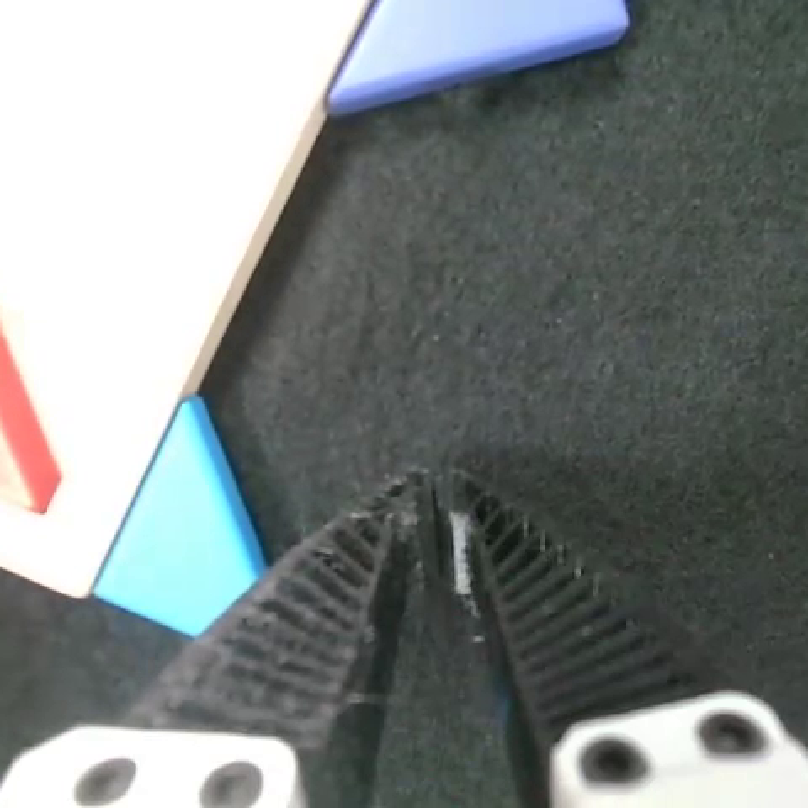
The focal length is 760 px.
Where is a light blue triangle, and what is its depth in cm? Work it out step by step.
Location: (182, 524)
Edges: (139, 493), (261, 550)
Apparent span = √((261 - 139)² + (550 - 493)²) = 135 px
True span ≈ 2.1 cm
Distance from the camera = focal length × true span / apparent span = 760 × 2.1 / 135 = 11.8 cm
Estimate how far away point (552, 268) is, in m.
0.13
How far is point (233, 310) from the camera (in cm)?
12.8
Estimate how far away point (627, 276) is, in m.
0.13
